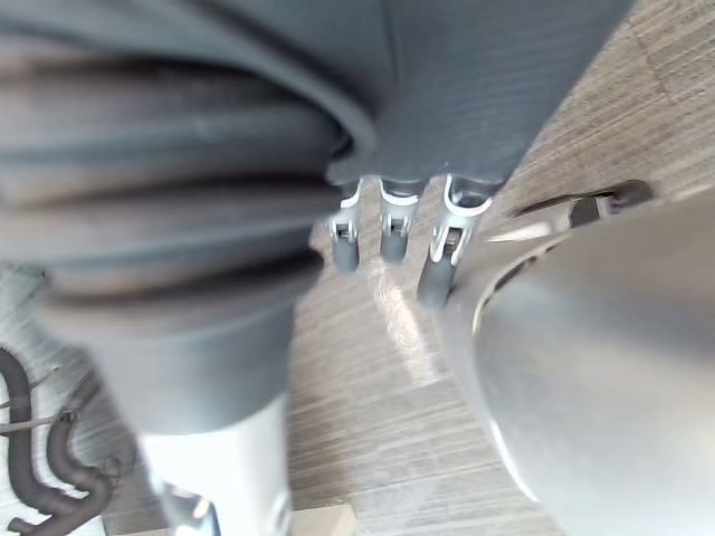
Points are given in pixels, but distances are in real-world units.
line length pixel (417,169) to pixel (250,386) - 2.7 inches
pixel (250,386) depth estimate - 2.8 inches
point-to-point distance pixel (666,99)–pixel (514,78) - 25.3 inches
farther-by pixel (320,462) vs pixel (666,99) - 15.4 inches
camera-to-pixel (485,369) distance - 4.2 inches
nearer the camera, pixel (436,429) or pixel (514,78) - Pixel (514,78)
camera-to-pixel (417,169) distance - 3.6 inches
